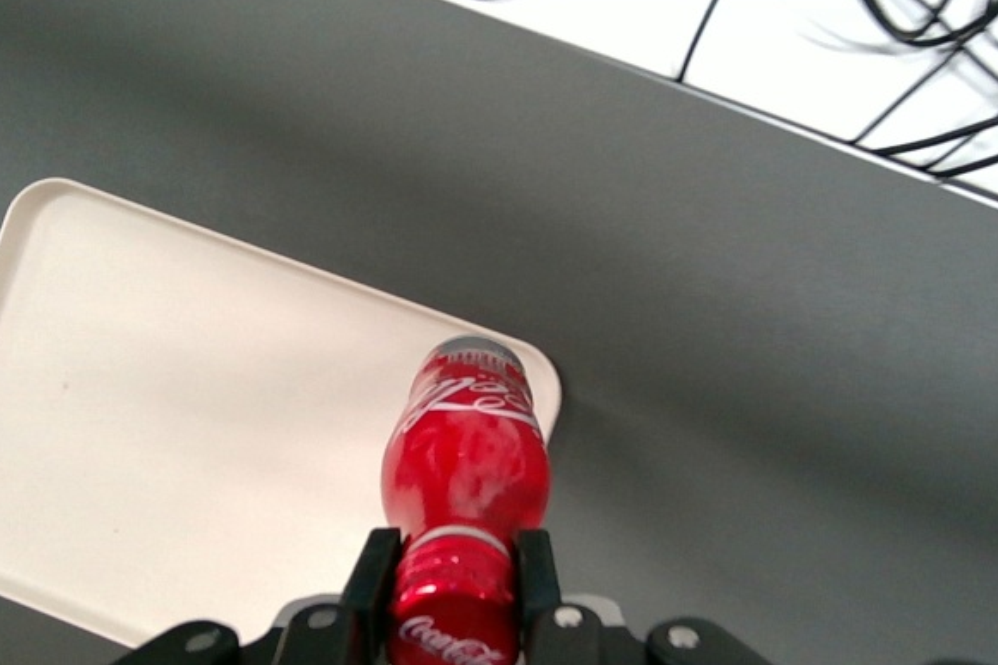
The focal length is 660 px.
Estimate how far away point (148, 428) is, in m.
0.43
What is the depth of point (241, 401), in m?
0.43
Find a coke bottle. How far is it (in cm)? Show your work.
Pixel: (462, 476)
Opposite edges: (387, 518), (543, 518)
Size in pixels = 543 - 387 = 156 px
Real size ≈ 4.2 cm
Distance from the camera = focal length × real size / size in pixels = 660 × 4.2 / 156 = 17.8 cm
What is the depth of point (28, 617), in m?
0.43
